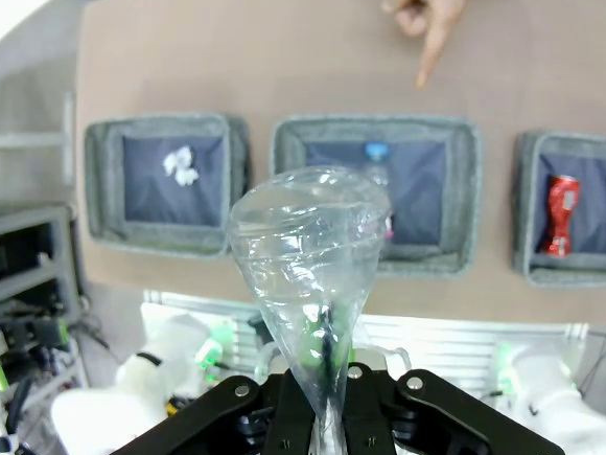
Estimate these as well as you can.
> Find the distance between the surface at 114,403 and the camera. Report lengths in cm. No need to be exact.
~54 cm
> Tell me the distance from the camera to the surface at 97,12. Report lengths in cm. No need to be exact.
~62 cm
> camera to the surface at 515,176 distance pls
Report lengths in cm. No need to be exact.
~53 cm
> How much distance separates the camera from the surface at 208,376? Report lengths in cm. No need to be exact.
~82 cm
